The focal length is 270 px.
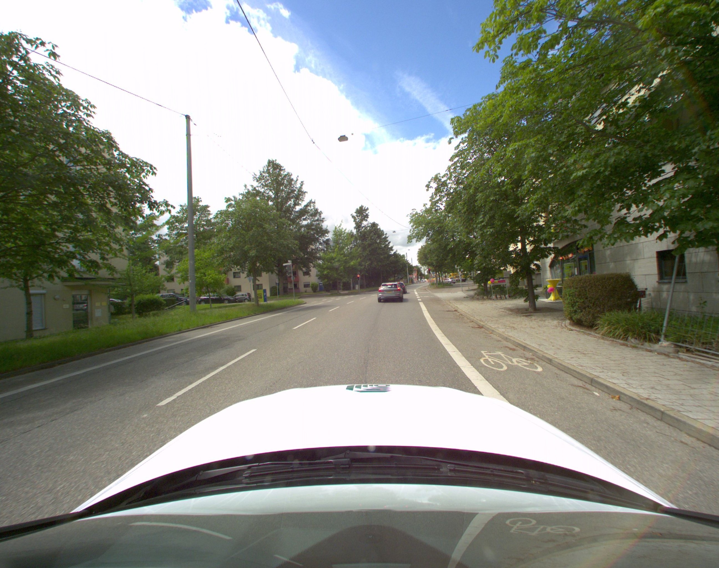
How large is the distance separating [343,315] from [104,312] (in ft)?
57.5

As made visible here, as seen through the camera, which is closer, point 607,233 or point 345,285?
point 607,233

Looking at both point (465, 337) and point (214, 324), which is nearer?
point (465, 337)

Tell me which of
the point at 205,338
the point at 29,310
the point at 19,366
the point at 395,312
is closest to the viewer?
the point at 19,366

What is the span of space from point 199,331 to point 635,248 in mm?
15932

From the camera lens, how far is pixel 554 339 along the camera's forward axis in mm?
6488

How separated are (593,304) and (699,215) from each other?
432 centimetres

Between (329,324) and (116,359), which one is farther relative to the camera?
(329,324)

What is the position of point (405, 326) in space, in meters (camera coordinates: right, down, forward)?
(1.39, 1.46, 9.10)

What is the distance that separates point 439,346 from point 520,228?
8400 millimetres

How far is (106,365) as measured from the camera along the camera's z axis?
6.26 meters

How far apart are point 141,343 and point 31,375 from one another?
320cm

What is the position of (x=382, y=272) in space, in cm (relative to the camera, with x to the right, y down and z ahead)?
(441, -242, 6792)

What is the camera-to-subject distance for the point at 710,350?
4.44m

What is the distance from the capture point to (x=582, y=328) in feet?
24.6

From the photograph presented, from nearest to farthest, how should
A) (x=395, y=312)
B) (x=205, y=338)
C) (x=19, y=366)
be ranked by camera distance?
1. (x=19, y=366)
2. (x=205, y=338)
3. (x=395, y=312)

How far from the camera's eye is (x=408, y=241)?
2000 centimetres

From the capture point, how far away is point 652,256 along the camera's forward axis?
26.3 ft

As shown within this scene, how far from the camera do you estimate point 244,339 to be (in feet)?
26.3

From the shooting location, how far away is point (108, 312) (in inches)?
732

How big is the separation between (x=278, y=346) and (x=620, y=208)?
7.77m

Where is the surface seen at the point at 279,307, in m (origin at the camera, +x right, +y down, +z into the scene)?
(-6.60, 1.94, 20.87)

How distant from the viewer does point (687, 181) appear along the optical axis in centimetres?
409
